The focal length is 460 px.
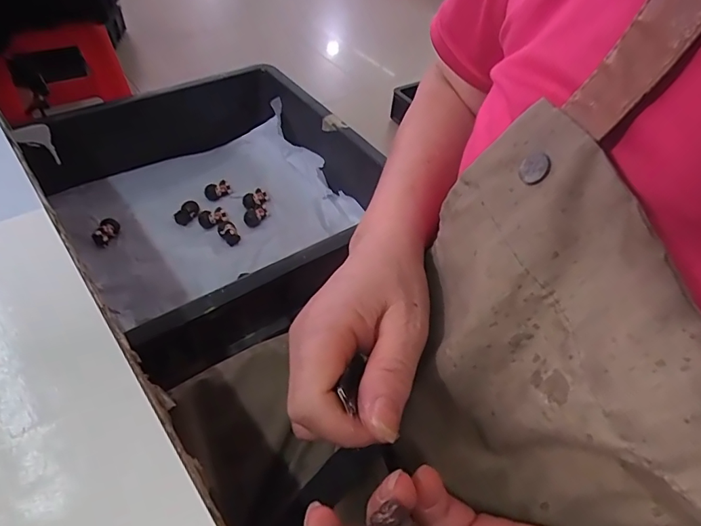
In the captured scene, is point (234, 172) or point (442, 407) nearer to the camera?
point (442, 407)

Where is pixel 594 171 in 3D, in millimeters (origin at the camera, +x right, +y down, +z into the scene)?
(87, -32, 165)

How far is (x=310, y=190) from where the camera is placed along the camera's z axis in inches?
28.32

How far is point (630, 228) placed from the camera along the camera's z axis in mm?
156

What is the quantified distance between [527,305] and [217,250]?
52.8 cm

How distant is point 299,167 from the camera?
2.399 ft

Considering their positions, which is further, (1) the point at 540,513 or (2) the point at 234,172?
(2) the point at 234,172

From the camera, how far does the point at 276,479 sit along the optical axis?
359 millimetres

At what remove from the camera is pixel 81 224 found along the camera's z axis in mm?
648

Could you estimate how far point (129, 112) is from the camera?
628 mm

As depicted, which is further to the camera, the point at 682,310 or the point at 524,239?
the point at 524,239

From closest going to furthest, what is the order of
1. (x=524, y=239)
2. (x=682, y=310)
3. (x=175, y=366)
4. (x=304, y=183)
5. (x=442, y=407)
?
(x=682, y=310), (x=524, y=239), (x=442, y=407), (x=175, y=366), (x=304, y=183)

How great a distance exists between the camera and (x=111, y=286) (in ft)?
1.92

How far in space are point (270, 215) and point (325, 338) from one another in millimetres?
519

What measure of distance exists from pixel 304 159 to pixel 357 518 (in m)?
0.54

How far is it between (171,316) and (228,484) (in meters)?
0.17

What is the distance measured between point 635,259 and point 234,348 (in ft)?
1.56

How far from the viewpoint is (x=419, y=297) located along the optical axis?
236 millimetres

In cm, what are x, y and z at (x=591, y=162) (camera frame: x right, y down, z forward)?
(8.6, -3.6, 16.5)

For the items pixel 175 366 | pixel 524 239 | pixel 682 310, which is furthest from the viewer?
pixel 175 366

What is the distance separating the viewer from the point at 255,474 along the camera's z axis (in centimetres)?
35.9

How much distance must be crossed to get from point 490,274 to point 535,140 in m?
0.06

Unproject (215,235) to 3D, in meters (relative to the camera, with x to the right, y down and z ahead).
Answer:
(-0.194, -0.039, 0.663)
